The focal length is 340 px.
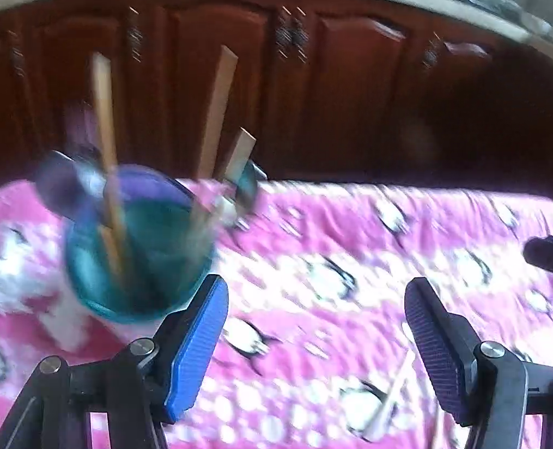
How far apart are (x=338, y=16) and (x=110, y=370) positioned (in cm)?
91.1

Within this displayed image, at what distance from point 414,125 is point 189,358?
111.1cm

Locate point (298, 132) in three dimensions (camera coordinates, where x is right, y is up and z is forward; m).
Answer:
(0.066, 0.283, 1.005)

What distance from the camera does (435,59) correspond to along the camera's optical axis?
847 millimetres

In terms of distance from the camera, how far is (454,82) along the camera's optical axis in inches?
35.58

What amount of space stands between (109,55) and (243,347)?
2.741 ft

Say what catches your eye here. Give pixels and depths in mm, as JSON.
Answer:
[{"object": "utensils", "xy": [109, 151], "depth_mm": 235}, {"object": "teal-lined holder", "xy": [137, 266], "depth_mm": 271}]

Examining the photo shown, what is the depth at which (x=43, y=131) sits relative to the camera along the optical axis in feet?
2.84

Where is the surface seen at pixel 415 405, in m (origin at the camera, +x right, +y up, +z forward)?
(0.126, -0.175, 0.266)

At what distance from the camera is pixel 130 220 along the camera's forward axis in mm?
270

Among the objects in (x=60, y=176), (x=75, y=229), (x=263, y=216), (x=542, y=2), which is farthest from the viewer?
(x=542, y=2)

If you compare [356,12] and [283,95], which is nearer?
[356,12]

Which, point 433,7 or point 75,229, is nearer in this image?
point 75,229

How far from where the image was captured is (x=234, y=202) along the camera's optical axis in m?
0.22

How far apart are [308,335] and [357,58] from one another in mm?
799

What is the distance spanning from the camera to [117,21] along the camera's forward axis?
0.69 m

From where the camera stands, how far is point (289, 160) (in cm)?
108.3

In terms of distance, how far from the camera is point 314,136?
3.349ft
